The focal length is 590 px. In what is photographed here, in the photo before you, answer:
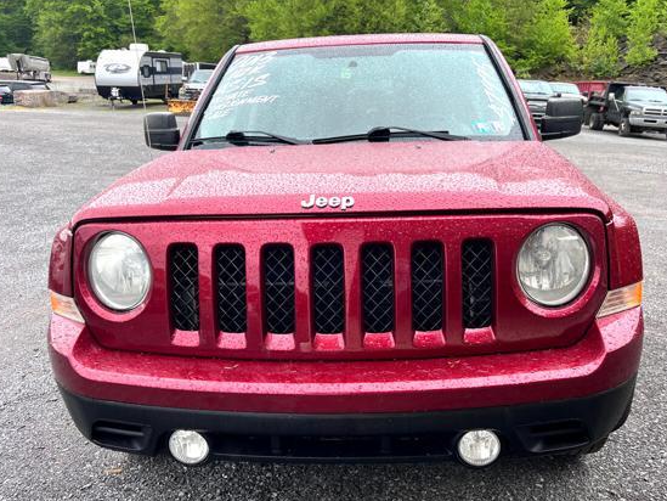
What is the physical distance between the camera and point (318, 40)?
3377 mm

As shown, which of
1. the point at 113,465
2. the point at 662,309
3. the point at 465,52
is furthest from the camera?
the point at 662,309

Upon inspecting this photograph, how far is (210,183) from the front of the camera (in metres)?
2.03

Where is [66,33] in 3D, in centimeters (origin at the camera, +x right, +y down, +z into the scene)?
(-3438, -2793, 7754)

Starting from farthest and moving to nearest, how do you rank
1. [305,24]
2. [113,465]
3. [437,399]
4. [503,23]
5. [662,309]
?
[503,23] → [305,24] → [662,309] → [113,465] → [437,399]

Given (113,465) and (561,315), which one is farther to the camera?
(113,465)

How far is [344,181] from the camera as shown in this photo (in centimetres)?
191

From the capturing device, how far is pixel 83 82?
60456 mm

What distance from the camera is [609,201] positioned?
2.01m

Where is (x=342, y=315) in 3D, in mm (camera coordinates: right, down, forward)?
(26, 197, 1789)

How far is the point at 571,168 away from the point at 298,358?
128 cm

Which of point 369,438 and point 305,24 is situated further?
point 305,24

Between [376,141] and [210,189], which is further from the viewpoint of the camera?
[376,141]

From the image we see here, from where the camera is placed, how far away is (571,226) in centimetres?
177

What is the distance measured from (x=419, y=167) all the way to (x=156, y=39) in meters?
85.7

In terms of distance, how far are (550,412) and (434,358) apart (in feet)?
1.22

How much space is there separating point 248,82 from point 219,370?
1.88 meters

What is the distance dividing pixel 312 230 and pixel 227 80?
188cm

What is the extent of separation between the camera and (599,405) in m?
1.75

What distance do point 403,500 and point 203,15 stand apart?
1940 inches

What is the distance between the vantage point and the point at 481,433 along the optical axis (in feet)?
5.80

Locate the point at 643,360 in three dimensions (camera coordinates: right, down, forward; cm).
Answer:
(179, 64, 336)

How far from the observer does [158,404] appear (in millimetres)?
1785
